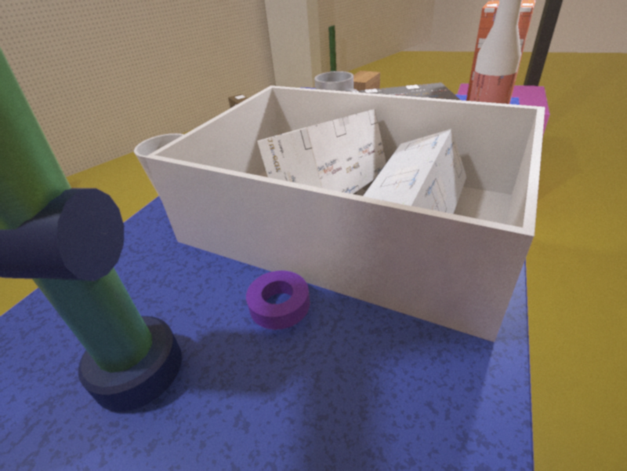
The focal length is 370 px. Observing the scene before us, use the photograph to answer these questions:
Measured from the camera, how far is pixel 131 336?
28.4cm

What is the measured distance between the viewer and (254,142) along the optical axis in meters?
0.566

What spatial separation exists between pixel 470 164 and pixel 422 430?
1.174 ft

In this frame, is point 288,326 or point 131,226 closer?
point 288,326

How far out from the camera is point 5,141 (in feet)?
0.609

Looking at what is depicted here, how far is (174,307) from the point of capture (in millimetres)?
390

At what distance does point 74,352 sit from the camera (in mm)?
354

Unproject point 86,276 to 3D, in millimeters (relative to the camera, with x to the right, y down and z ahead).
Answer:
(-138, 25, 224)

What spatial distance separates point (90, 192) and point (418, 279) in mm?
259

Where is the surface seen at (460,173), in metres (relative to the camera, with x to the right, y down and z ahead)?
(0.187, -0.078, 0.470)

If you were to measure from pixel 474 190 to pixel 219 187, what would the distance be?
0.351 meters

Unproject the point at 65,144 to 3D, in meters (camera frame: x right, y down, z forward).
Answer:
(-1.633, -0.601, 2.429)

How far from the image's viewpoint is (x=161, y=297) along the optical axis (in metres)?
0.402

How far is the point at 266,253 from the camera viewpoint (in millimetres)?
407

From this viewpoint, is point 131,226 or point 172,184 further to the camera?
point 131,226

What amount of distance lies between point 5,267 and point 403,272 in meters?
0.285

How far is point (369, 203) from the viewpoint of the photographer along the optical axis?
30.2 centimetres

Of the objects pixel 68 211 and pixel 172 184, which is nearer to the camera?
pixel 68 211

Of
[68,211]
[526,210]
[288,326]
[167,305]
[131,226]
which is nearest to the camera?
[68,211]

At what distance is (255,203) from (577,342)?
4.364 feet

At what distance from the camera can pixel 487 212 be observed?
1.553 ft

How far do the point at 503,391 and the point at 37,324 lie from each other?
1.476 ft

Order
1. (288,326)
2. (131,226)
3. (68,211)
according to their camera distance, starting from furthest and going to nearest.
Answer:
(131,226) → (288,326) → (68,211)
